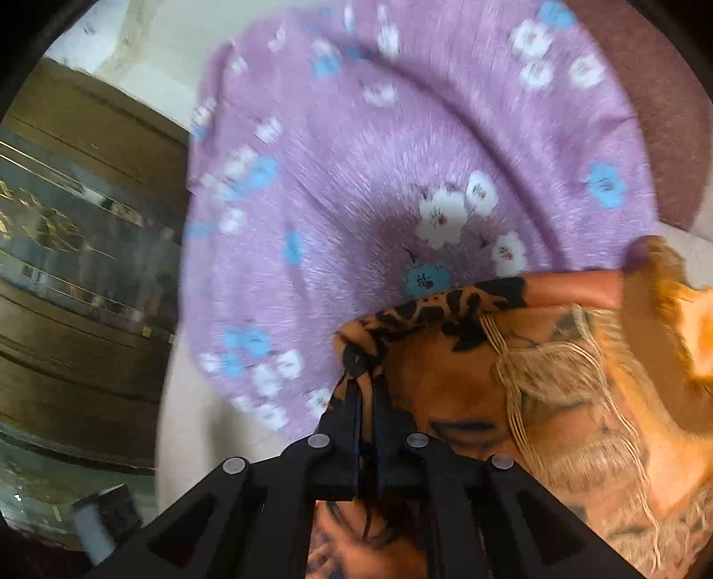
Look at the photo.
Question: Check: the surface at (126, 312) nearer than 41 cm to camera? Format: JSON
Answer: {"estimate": false}

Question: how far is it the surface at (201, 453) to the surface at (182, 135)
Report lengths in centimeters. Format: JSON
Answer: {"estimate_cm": 74.1}

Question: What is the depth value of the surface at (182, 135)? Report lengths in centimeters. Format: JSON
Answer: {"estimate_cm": 49.1}

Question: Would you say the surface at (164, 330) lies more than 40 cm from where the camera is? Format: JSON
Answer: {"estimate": true}

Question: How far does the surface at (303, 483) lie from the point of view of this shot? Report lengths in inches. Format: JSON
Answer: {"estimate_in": 2.4}

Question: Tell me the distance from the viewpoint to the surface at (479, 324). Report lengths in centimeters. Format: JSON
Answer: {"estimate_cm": 10.3}

